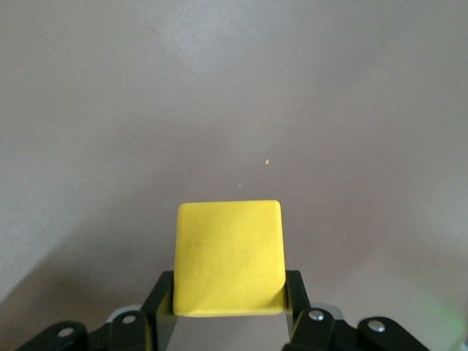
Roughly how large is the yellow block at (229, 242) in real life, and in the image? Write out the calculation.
True span ≈ 4.8 cm
Endpoints: (229, 202), (229, 315)
Span in the image = 315 - 202 = 113 px
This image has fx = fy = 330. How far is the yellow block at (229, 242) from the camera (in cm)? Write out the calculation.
Distance = focal length · true span / span in the image = 330 · 4.8 / 113 = 14.0 cm
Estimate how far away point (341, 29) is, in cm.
39.2
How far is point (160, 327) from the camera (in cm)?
12.4
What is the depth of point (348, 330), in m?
0.114
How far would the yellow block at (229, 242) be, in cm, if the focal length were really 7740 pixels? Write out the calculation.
Distance = focal length · true span / span in the image = 7740 · 4.8 / 113 = 328.8 cm
